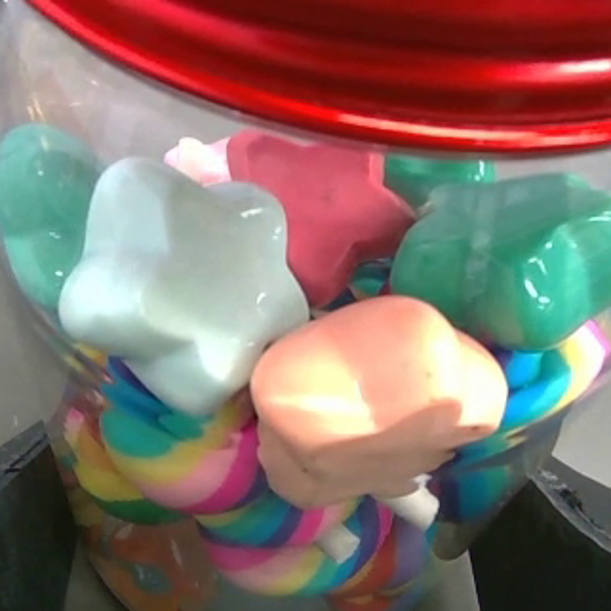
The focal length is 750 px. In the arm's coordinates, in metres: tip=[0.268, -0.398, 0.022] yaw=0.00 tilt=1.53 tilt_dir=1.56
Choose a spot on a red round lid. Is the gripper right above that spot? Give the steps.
Red round lid: at (410, 12)
Going straight down, the gripper lands at: (266, 455)
Gap right in the image ≈ 0.002 m
Gap up in the image ≈ -0.030 m (as if seen from straight overhead; perspective puts the point's pixel above the landing spot)
Image right, in the arm's axes = (cos(yaw), sin(yaw)) = (cos(0.00), sin(0.00)) = (1.000, 0.000)
Image up, in the arm's axes = (-sin(yaw), cos(yaw)) = (0.000, 1.000)
Move = gap right * image right + gap up * image up = 0.002 * (1.000, 0.000) + (-0.030) * (0.000, 1.000) = (0.002, -0.030) m
Goal = tip + move = (0.268, -0.398) + (0.002, -0.030) = (0.270, -0.428) m
Distance to move = sqrt(0.002^2 + (-0.030)^2) = 0.030 m
Lined up (within 0.02 m)? 0.030 >= 0.02, so no
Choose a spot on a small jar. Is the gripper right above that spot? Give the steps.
Small jar: at (345, 212)
Going straight down, the gripper lands at: (266, 455)
Gap right in the image ≈ 0.001 m
Gap up in the image ≈ -0.028 m (as if seen from straight overhead; perspective puts the point's pixel above the landing spot)
Image right, in the arm's axes = (cos(yaw), sin(yaw)) = (cos(0.00), sin(0.00)) = (1.000, 0.000)
Image up, in the arm's axes = (-sin(yaw), cos(yaw)) = (0.000, 1.000)
Move = gap right * image right + gap up * image up = 0.001 * (1.000, 0.000) + (-0.028) * (0.000, 1.000) = (0.001, -0.028) m
Goal = tip + move = (0.268, -0.398) + (0.001, -0.028) = (0.269, -0.426) m
Distance to move = sqrt(0.001^2 + (-0.028)^2) = 0.028 m
Lined up (within 0.02 m)? 0.028 >= 0.02, so no
